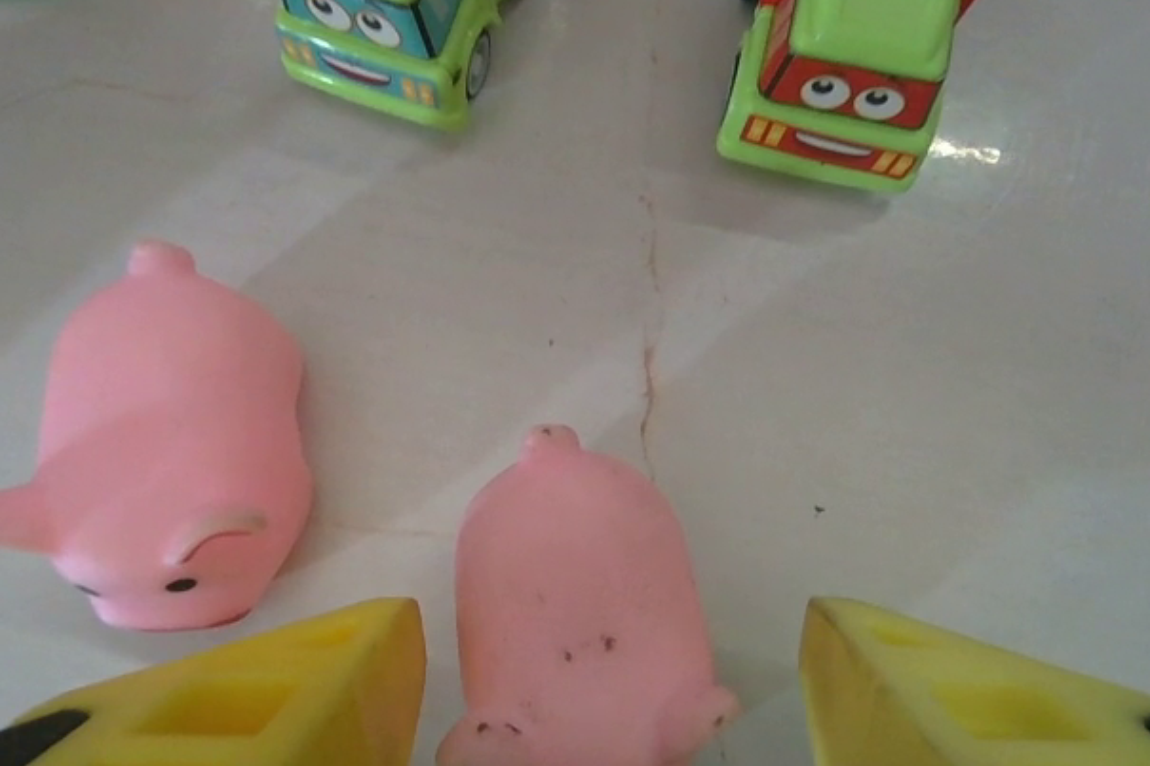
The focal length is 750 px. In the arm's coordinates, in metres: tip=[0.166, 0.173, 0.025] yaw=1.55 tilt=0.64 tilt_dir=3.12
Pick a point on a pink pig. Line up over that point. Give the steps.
Pink pig: at (590, 647)
Where the gripper would land: (615, 637)
Error right in the image ≈ -0.003 m
Error up in the image ≈ 0.001 m
Image right, in the arm's axes = (cos(yaw), sin(yaw)) = (cos(1.55), sin(1.55)) = (0.021, 1.000)
Image up, in the arm's axes = (-sin(yaw), cos(yaw)) = (-1.000, 0.021)
Move = error right · image right + error up · image up = -0.003 · (0.021, 1.000) + 0.001 · (-1.000, 0.021) = (-0.001, -0.003) m
Target = tip + move = (0.166, 0.173) + (-0.001, -0.003) = (0.165, 0.170) m
Length of the move = √((-0.001)² + (-0.003)²) = 0.003 m
Lined up to begin with (within 0.02 m)? 0.003 < 0.02, so yes
